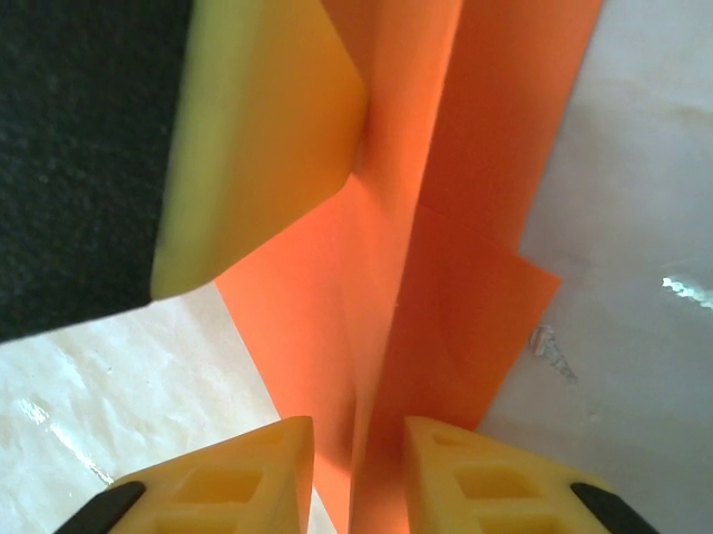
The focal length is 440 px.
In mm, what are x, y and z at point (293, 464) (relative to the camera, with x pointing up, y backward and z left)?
(-31, -71, 10)

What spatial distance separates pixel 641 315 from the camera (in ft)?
0.243

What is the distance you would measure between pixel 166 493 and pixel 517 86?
0.084 meters

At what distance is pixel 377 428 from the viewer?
9.3 centimetres

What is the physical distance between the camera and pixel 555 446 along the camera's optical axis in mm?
83

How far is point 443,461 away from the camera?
2.74 inches

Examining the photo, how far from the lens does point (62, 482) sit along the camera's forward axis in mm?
151

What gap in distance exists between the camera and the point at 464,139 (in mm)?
79

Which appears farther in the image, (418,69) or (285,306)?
(285,306)

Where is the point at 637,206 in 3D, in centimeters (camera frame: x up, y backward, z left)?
(1.1, -7.2, -4.7)

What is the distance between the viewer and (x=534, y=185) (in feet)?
0.255

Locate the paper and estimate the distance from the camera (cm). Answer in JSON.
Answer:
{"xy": [446, 312], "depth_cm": 8.6}

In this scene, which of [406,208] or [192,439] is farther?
[192,439]

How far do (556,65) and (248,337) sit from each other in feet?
0.286

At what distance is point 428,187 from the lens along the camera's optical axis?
3.27 inches

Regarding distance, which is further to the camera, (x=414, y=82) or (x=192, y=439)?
(x=192, y=439)

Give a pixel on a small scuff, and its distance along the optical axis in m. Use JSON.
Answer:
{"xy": [548, 343], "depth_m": 0.081}

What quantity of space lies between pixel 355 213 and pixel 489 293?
0.031 metres

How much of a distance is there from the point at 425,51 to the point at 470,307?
1.89 inches
